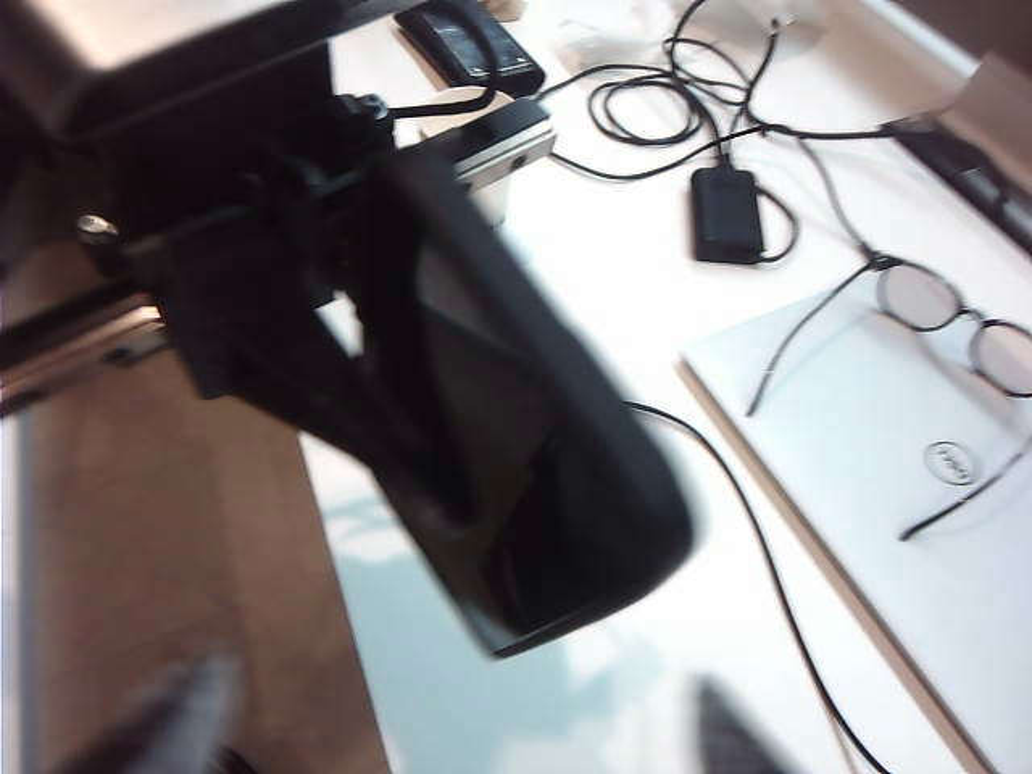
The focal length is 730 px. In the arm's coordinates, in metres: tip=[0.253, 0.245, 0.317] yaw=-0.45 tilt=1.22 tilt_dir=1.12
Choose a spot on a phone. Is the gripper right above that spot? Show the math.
Phone: pixel (534, 484)
Where the gripper would land: below the picture
Offset right in the picture ≈ 0.010 m
Offset up in the picture ≈ 0.039 m
Picture right, in the arm's axes = (cos(yaw), sin(yaw)) = (cos(-0.45), sin(-0.45)) = (0.900, -0.435)
Picture up, in the arm's axes = (-sin(yaw), cos(yaw)) = (0.435, 0.900)
Move = offset right × picture right + offset up × picture up = 0.010 × (0.900, -0.435) + 0.039 × (0.435, 0.900) = (0.026, 0.031) m
Goal = tip + move = (0.253, 0.245) + (0.026, 0.031) = (0.279, 0.276) m
Length of the move = √(0.026² + 0.031²) = 0.040 m
Lined up (within 0.02 m)? 0.040 ≥ 0.02, so no
